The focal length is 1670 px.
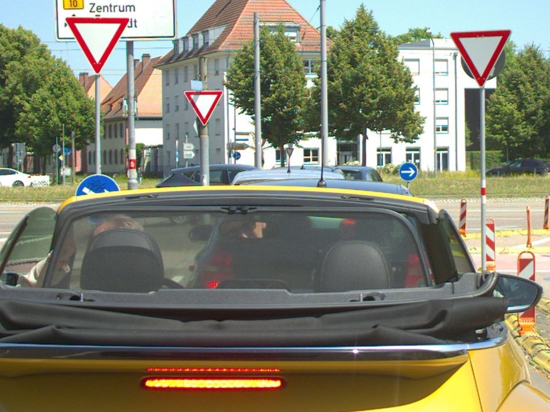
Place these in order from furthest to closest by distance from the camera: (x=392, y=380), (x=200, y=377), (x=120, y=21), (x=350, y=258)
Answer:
(x=120, y=21) → (x=350, y=258) → (x=200, y=377) → (x=392, y=380)

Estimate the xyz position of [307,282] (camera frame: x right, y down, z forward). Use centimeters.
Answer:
(9, 21, 468)

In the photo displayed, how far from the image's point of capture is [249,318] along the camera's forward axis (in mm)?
3825

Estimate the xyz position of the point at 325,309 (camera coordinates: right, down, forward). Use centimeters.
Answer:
(14, 29, 467)

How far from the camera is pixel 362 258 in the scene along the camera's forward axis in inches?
184

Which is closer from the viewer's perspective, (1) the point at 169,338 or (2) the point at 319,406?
(2) the point at 319,406

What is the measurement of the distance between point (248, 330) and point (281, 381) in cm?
34

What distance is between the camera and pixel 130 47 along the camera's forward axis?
21414 millimetres

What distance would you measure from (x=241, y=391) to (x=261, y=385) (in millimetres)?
60

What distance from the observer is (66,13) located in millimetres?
25049

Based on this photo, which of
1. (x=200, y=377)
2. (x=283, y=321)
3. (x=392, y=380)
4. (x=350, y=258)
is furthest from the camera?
(x=350, y=258)

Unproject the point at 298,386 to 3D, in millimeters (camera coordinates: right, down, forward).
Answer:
(51, 387, 3596)

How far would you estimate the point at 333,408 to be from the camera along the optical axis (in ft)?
11.6

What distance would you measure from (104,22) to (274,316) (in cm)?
1753

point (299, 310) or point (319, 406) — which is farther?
point (299, 310)

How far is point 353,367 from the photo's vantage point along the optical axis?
3.67m

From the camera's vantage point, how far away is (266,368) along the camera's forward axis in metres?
3.62

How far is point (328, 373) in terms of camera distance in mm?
3686

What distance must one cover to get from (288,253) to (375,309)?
290 mm

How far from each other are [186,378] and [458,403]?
23.0 inches

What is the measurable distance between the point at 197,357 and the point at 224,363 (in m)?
0.06

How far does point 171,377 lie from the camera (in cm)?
351
